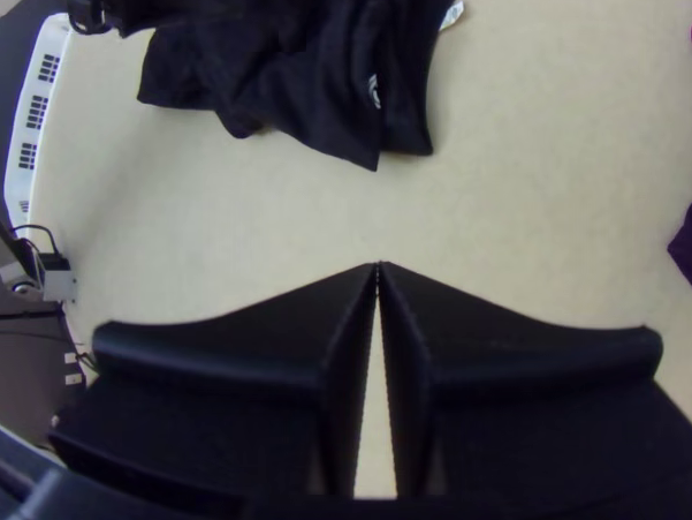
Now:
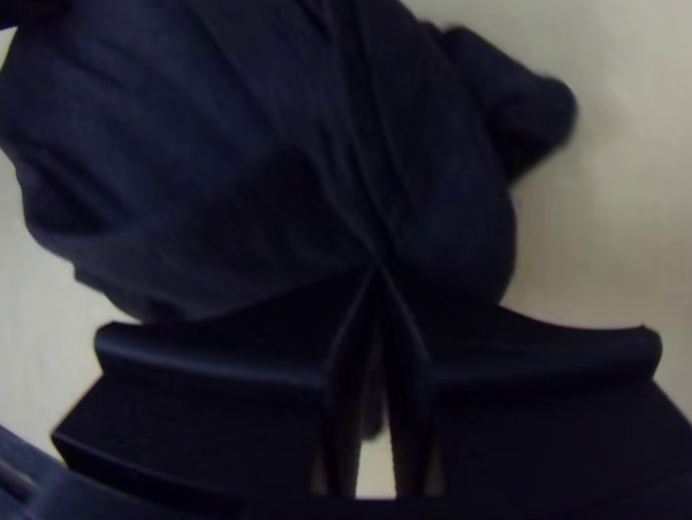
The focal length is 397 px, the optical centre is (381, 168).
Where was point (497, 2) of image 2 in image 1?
out of view
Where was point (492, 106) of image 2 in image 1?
out of view
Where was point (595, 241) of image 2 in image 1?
[518, 1]
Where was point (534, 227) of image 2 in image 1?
[479, 6]
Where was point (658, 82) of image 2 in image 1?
out of view
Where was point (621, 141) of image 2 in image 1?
out of view
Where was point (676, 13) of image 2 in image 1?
out of view
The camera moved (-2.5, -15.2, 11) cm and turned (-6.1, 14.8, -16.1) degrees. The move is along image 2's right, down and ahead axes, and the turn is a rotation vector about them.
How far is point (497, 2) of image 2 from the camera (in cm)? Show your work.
Match in image 1: out of view, so can't triangulate
Estimated depth ≈ 16.1 cm
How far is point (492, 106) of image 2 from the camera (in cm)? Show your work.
Match in image 1: out of view, so can't triangulate
Estimated depth ≈ 13.4 cm
